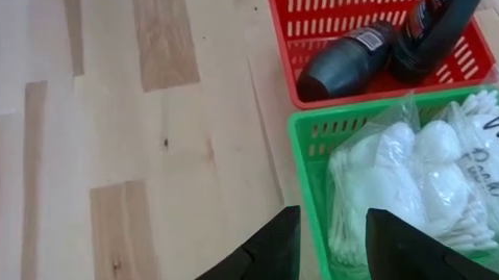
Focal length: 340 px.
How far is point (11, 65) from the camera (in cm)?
27.2
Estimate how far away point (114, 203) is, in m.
0.24
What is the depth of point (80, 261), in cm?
22.3
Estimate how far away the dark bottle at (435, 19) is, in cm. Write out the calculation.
Actual span ≈ 3.8 cm
Endpoints: (415, 7), (461, 34)
Span in pixels = √((461 − 415)² + (34 − 7)²) = 53 px
Depth = focal length × actual span ÷ span in pixels = 340 × 3.8 ÷ 53 = 24.4 cm
